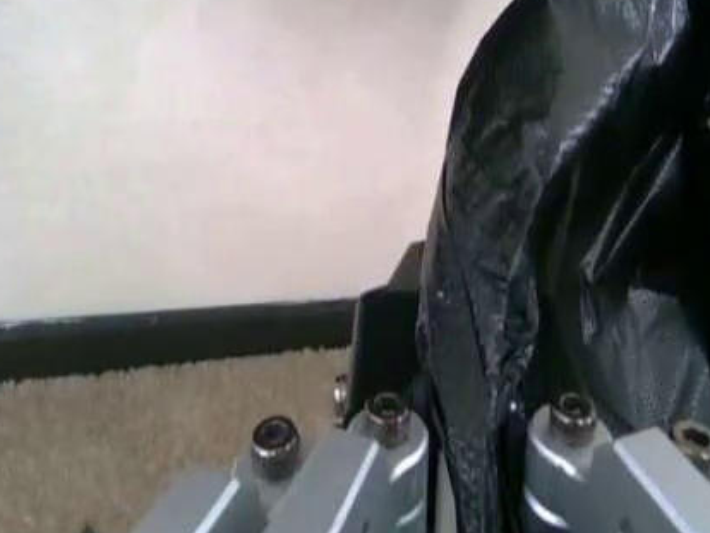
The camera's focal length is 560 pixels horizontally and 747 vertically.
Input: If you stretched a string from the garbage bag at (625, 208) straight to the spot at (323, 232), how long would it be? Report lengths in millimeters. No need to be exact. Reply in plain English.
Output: The segment joining the garbage bag at (625, 208) and the spot at (323, 232) has a length of 374 mm.
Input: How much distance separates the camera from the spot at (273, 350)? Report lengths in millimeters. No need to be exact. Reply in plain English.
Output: From where the picture was taken, the spot at (273, 350) is about 563 mm away.
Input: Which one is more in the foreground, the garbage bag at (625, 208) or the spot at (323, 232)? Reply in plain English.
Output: In the comparison between the garbage bag at (625, 208) and the spot at (323, 232), the closer to the camera is the garbage bag at (625, 208).
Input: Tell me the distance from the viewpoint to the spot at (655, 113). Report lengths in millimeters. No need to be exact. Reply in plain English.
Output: The camera is separated from the spot at (655, 113) by 129 mm.
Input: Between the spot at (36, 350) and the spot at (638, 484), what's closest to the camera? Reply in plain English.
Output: Between the spot at (36, 350) and the spot at (638, 484), the one closer to the camera is the spot at (638, 484).
